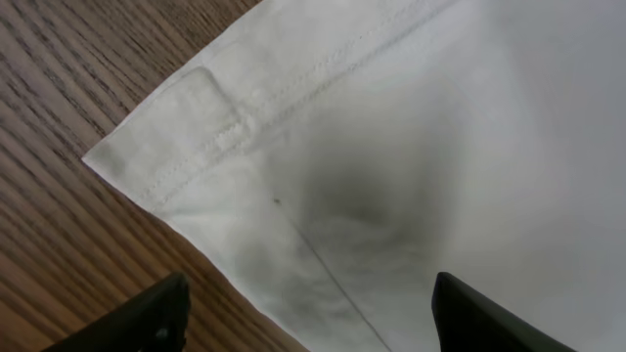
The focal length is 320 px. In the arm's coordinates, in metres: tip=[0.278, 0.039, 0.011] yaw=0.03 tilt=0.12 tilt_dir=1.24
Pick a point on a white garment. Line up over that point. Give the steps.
White garment: at (377, 146)
Going straight down, the gripper lands at: (307, 242)
Error right in the image ≈ 0.023 m
Error up in the image ≈ 0.037 m
Image right, in the arm's axes = (cos(yaw), sin(yaw)) = (cos(0.03), sin(0.03)) = (1.000, 0.030)
Image up, in the arm's axes = (-sin(yaw), cos(yaw)) = (-0.030, 1.000)
Move = error right × image right + error up × image up = 0.023 × (1.000, 0.030) + 0.037 × (-0.030, 1.000) = (0.022, 0.038) m
New position = tip + move = (0.278, 0.039) + (0.022, 0.038) = (0.300, 0.077) m
Distance to move = √(0.022² + 0.038²) = 0.044 m
Lined up before the move (within 0.02 m)? 0.044 ≥ 0.02, so no
